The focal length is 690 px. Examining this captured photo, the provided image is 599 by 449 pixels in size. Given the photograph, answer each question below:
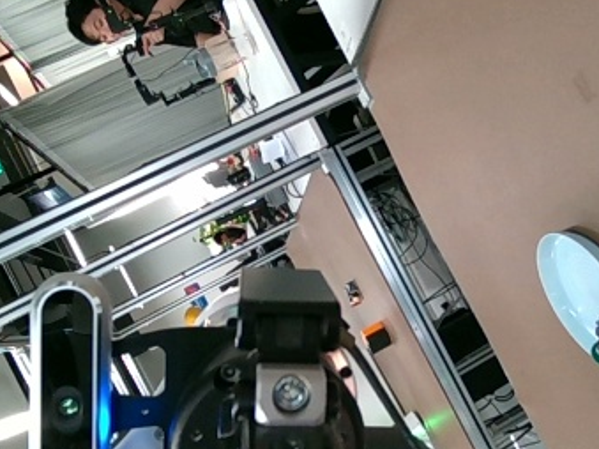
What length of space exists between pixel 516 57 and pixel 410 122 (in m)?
0.42

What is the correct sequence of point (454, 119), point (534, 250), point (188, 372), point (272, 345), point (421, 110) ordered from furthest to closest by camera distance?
point (421, 110) > point (454, 119) > point (534, 250) > point (188, 372) > point (272, 345)

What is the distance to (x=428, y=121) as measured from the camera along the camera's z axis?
42.06 inches

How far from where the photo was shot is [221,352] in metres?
0.23

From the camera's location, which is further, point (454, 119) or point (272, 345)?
point (454, 119)

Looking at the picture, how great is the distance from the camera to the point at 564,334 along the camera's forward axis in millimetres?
929

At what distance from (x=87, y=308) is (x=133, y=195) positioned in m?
1.13

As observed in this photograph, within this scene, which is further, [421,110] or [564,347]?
[421,110]

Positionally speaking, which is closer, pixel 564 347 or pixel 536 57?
pixel 536 57

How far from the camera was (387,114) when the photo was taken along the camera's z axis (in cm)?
123.9

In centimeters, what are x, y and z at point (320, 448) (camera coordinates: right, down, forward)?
(0.4, 4.4, 13.2)

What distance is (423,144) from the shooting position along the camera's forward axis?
1139mm

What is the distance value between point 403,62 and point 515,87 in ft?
1.03

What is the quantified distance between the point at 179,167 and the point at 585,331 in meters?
0.81

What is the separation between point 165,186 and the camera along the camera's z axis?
1328mm

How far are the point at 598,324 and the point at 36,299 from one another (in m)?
0.71

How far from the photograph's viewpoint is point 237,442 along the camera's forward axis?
14.3 cm

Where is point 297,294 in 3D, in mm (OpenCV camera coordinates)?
(0, 16, 155)

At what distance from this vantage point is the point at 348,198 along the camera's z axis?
197.4 centimetres

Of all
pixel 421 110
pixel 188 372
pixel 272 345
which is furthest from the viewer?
pixel 421 110

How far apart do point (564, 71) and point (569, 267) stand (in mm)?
253

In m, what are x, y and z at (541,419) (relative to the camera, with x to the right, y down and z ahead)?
(0.437, 0.352, 1.179)

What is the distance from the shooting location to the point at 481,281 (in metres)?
1.17
